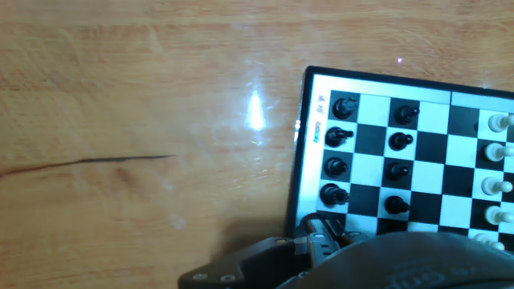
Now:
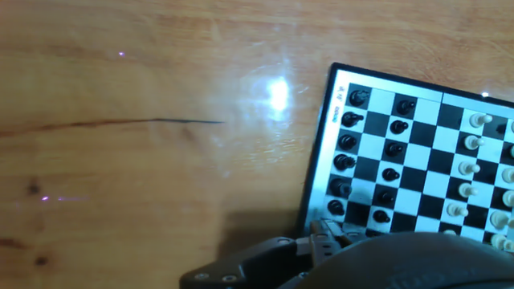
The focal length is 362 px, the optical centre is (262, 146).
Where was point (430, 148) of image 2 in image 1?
[442, 165]
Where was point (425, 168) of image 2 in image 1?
[439, 192]
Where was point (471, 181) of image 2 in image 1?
[500, 202]
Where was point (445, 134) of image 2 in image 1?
[460, 144]
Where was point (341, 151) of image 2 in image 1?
[328, 179]
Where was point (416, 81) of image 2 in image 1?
[415, 80]
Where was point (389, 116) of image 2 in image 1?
[385, 127]
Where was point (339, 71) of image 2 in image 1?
[316, 77]
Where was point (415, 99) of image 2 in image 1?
[417, 103]
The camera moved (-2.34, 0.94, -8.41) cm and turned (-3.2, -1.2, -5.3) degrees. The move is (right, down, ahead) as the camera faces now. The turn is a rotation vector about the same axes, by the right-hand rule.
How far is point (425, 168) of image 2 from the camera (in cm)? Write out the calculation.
Match in image 1: (439, 192)
Lens distortion: small
With the camera's turn undone = (439, 192) rotated by (3.2, 1.2, 5.3) degrees = (443, 188)
Shift in y = 188 − 168 = 20 px
Pixels from centre = 188 − 146 = 42 px
Depth = (focal length × move down − pixels from centre × move ahead) / shift = (362 × 0.94 − 42 × (-8.41)) / 20 = (340.28 − (-353.22)) / 20 = 693.5 / 20 = 34.7 cm
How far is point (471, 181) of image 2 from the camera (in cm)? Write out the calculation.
Match in image 1: (500, 202)
Lens distortion: small
With the camera's turn undone = (500, 202) rotated by (3.2, 1.2, 5.3) degrees = (504, 204)
Shift in x = 504 − 471 = 33 px
Pixels from centre = 504 − 262 = 242 px
Depth = (focal length × move right − pixels from centre × move ahead) / shift = (362 × (-2.34) − 242 × (-8.41)) / 33 = (-847.08 − (-2035.22)) / 33 = 1188.14 / 33 = 36.0 cm
